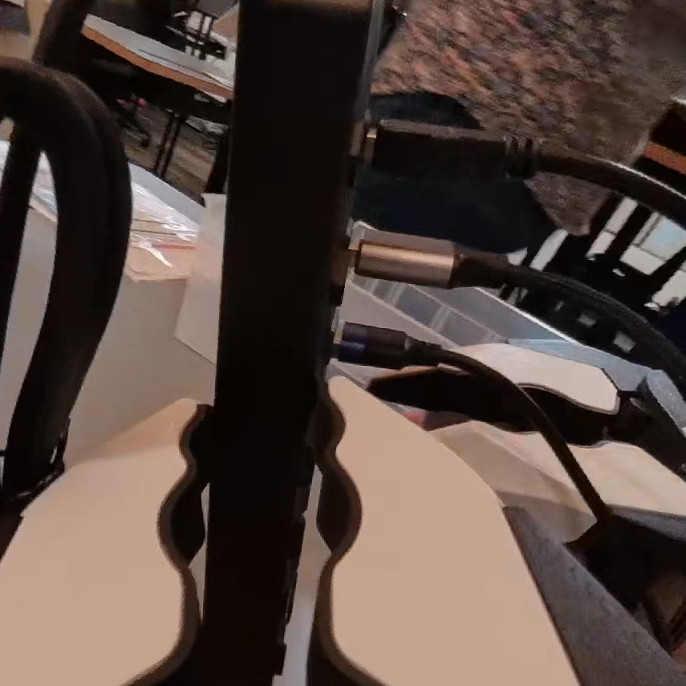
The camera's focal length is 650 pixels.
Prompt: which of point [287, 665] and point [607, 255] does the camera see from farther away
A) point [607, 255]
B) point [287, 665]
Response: A

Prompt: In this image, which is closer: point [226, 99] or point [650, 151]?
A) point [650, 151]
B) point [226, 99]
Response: A

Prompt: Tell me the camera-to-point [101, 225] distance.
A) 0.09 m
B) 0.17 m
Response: A

